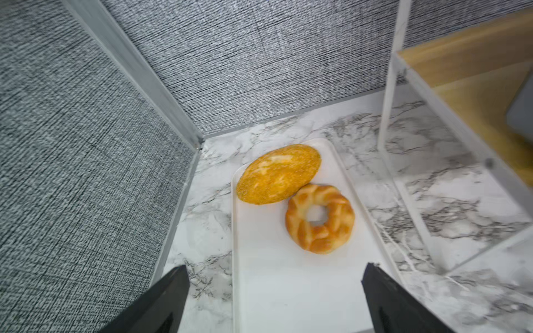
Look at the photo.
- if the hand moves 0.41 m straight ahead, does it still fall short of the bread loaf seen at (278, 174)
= No
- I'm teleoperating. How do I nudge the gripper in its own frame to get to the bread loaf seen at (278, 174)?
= Right: 0.010 m, down: 0.057 m, forward: 0.206 m
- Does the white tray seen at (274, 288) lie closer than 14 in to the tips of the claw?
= Yes
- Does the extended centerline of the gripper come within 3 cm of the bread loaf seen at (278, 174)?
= No
